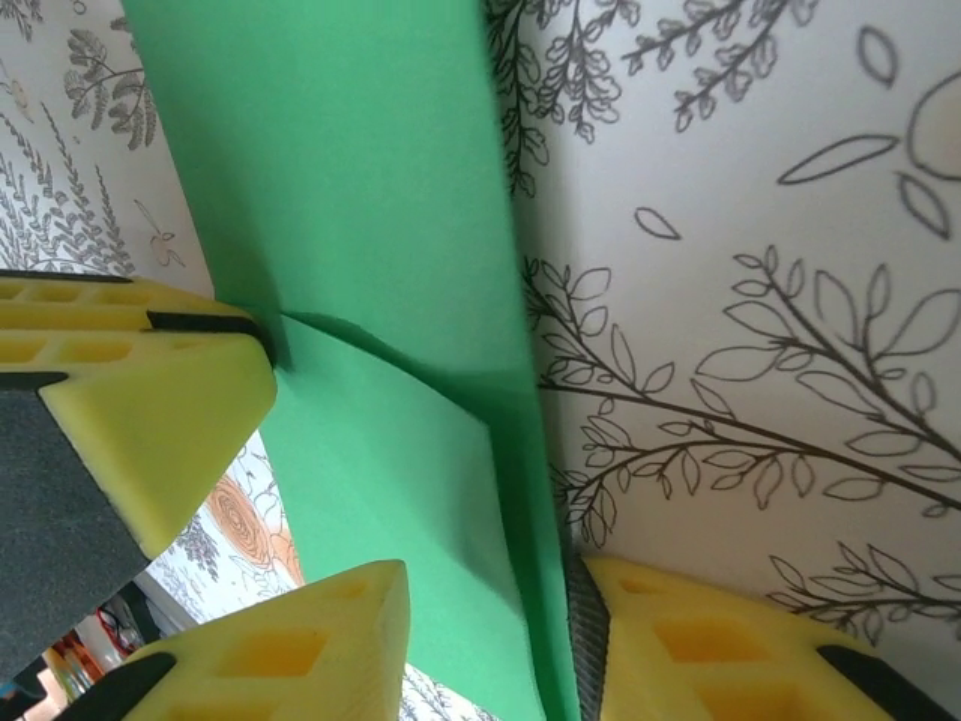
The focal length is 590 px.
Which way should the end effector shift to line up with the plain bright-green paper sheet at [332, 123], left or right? Left
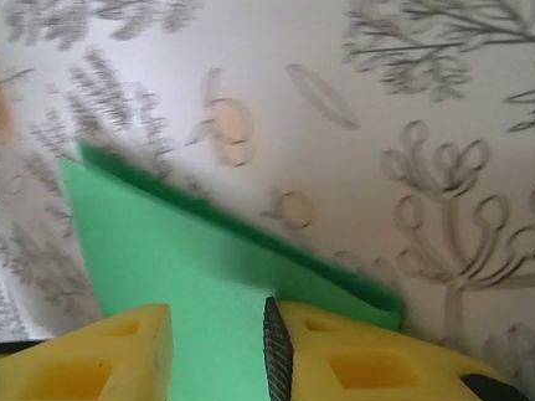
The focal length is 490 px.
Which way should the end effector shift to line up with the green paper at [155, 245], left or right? Left
